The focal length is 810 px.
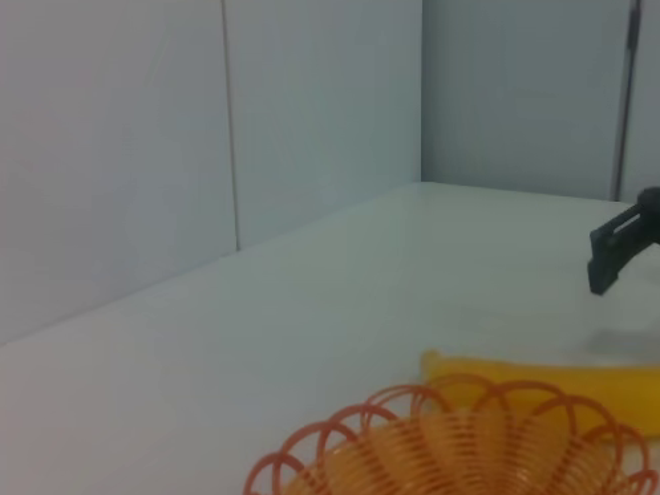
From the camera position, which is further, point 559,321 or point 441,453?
point 559,321

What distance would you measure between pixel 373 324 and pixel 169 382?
0.500 ft

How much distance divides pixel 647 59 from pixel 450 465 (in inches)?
25.44

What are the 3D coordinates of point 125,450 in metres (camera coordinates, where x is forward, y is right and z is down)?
(0.417, -0.104, 0.104)

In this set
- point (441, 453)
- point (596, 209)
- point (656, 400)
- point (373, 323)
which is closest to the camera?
point (441, 453)

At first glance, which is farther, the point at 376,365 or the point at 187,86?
the point at 187,86

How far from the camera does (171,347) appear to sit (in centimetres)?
53.9

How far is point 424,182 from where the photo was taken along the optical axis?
100.5 centimetres

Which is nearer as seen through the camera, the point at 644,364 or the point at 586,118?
the point at 644,364

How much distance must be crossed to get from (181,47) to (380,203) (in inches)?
13.55

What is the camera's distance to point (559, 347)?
527 mm

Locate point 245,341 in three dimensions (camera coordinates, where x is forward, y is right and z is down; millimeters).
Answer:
(546, -57, 64)

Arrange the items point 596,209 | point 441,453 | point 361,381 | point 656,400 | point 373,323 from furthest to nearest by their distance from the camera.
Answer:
1. point 596,209
2. point 373,323
3. point 361,381
4. point 656,400
5. point 441,453

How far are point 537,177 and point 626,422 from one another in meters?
0.573

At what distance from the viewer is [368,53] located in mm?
854

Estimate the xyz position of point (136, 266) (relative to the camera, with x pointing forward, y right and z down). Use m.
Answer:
(0.635, -0.151, 0.015)

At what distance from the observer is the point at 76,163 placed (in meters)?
0.566

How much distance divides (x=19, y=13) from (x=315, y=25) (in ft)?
1.050

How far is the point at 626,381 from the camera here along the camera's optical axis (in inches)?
16.55

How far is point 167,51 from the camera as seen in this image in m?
0.614

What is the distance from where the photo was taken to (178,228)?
0.666 meters

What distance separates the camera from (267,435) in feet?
1.399

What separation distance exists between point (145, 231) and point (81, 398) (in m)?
0.190
